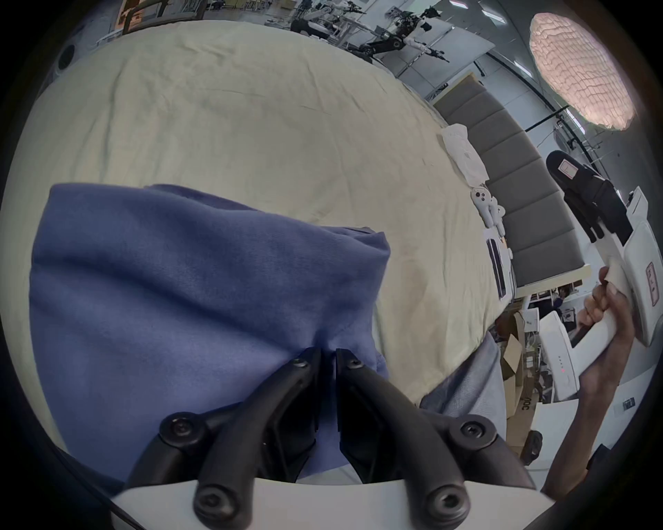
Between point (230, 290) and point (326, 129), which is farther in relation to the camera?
point (326, 129)

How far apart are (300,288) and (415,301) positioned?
0.14 metres

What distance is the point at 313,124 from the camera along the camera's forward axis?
0.647 ft

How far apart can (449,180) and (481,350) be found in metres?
0.38

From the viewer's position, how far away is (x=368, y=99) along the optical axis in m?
0.32

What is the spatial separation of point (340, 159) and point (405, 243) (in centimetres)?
12.0

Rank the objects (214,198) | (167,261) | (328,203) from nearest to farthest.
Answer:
(167,261) → (214,198) → (328,203)

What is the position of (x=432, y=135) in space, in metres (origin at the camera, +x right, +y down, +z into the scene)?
(0.316, -0.410, 0.475)

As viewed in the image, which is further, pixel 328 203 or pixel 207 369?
pixel 328 203

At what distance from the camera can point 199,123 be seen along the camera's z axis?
0.12 metres

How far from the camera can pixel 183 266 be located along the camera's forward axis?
0.08m

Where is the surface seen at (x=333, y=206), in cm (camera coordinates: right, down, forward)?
(0.2, -5.4, 17.3)

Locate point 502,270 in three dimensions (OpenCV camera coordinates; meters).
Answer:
(0.514, 0.016, 0.441)

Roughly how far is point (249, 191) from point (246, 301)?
0.09 metres

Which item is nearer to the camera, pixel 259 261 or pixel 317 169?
pixel 259 261

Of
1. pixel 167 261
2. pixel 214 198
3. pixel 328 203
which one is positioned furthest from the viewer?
pixel 328 203

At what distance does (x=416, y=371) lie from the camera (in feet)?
0.54

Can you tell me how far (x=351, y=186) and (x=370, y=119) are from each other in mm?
205

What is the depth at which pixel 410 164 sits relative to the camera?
29.5 cm

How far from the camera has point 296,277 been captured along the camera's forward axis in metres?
0.10

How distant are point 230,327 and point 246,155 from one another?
13.9 cm

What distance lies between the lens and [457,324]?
229 millimetres

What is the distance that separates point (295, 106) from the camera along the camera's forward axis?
19.4 cm
